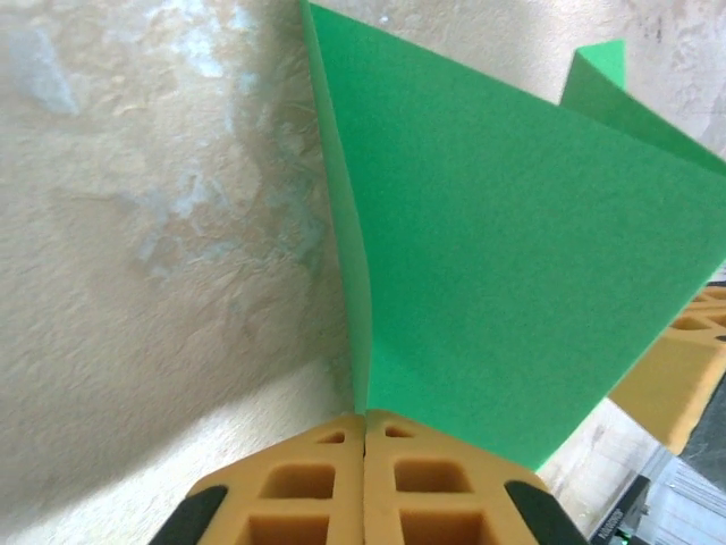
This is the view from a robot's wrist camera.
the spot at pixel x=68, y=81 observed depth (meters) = 0.066
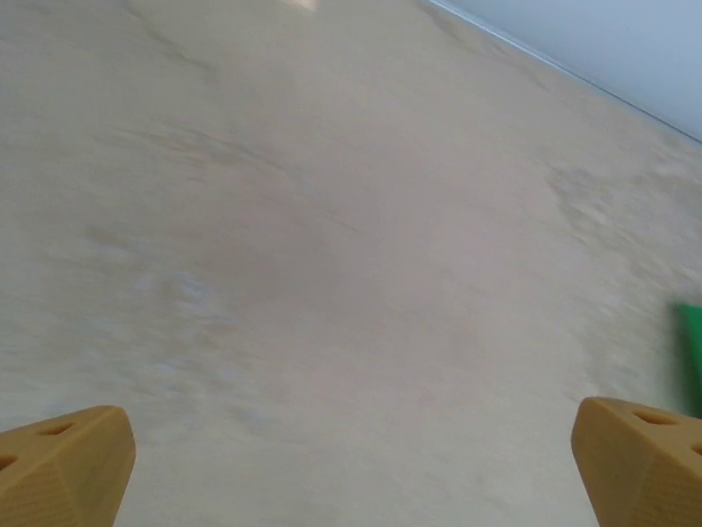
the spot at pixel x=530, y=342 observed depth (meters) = 0.307
